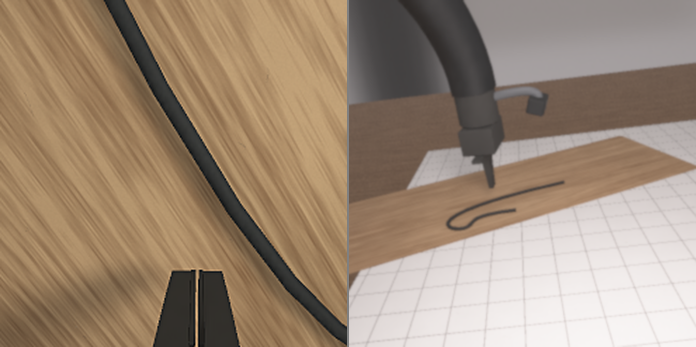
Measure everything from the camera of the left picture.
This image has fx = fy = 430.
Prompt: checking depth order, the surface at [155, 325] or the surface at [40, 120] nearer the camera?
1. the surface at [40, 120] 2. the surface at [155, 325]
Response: 1. the surface at [40, 120]

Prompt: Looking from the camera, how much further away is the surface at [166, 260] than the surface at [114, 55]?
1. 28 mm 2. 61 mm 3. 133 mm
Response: 1. 28 mm

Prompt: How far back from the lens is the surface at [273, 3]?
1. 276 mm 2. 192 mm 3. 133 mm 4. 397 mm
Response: 3. 133 mm

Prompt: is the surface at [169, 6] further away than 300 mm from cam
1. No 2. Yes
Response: 1. No

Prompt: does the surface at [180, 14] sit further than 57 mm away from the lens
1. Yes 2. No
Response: 1. Yes

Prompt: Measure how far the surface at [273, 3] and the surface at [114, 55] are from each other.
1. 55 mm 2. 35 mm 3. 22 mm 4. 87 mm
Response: 1. 55 mm

